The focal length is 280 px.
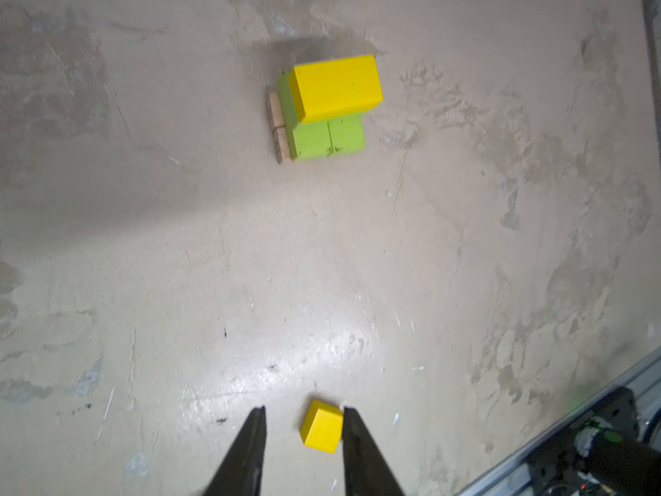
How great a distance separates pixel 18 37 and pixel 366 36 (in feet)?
0.864

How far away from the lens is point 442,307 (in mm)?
305

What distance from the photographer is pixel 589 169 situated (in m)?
0.391

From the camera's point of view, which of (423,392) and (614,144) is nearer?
(423,392)

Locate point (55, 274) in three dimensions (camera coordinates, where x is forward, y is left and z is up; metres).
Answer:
(0.173, 0.188, -0.017)

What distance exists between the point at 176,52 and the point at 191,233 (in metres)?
0.129

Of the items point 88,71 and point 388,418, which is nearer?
point 88,71

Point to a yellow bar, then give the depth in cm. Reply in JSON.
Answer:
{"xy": [336, 88], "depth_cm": 18.3}

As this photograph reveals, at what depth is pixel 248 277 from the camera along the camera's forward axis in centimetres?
22.5

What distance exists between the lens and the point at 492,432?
0.340 metres

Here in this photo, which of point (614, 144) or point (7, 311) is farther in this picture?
point (614, 144)

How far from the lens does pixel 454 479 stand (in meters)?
0.321

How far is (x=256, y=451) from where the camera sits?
71 millimetres

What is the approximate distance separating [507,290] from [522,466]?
7.91 inches

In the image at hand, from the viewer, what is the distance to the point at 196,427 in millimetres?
214

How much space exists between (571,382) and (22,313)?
1.876 feet

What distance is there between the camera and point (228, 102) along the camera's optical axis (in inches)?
8.36

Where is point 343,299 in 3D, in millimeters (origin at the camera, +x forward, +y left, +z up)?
(259, -10, -44)
